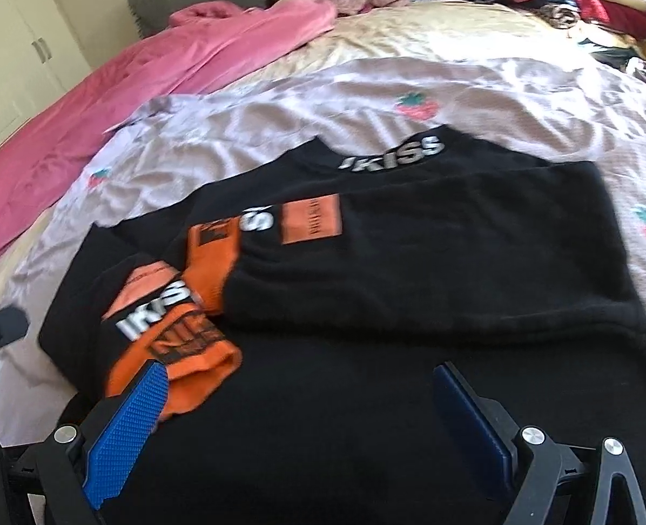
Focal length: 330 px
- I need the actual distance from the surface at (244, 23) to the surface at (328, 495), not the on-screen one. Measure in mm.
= 1076
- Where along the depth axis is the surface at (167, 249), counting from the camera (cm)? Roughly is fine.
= 28
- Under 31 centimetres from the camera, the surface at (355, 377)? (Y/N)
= Y
